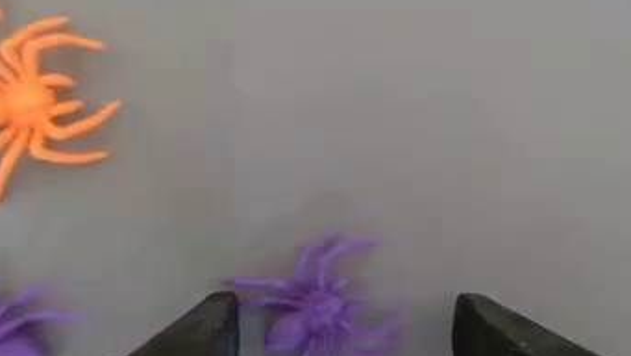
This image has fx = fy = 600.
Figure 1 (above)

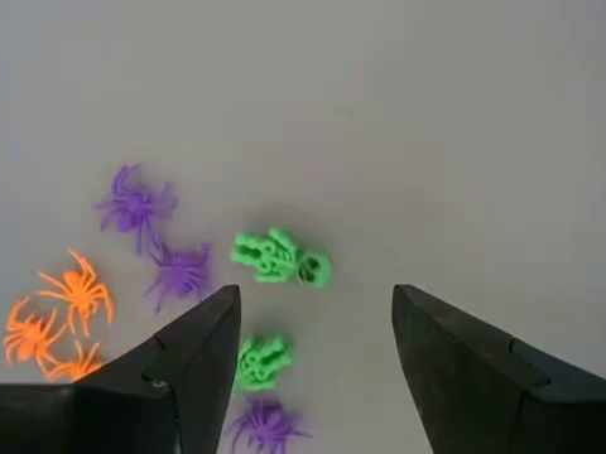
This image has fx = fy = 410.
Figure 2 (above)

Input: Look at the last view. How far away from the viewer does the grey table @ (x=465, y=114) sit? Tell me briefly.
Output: Looks like 6 in.
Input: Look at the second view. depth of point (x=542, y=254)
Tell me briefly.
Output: Point (x=542, y=254) sits about 6 in away.
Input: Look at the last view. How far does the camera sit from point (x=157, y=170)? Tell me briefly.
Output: That's 6 in.
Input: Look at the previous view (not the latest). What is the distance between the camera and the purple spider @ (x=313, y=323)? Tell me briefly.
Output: Looks like 4 in.
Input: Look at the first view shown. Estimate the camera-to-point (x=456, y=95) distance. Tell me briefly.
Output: It's about 4 in away.
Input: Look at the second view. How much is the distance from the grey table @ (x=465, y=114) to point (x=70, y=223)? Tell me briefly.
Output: They're about 6 in apart.
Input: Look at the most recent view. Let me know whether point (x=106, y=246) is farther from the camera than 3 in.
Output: yes
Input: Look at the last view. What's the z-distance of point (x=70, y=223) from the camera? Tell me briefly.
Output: It's about 6 in away.
